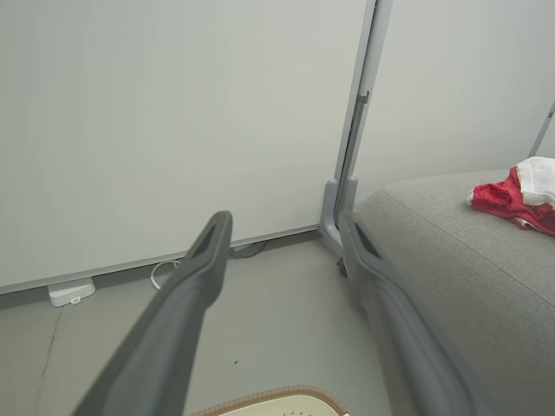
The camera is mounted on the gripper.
Query: How far into the scene is the surface at (453, 145), counting from the camera?
1. 67.7 inches 2. 38.7 inches 3. 118.5 inches 4. 207.2 inches
Result: 2
Query: Determine whether the surface at (480, 163) is positioned farther from the camera than the surface at (110, 234).
1. Yes 2. No
Result: 1
Query: The surface at (418, 187) or the surface at (202, 202), which one's closer?
1. the surface at (202, 202) 2. the surface at (418, 187)
Result: 2
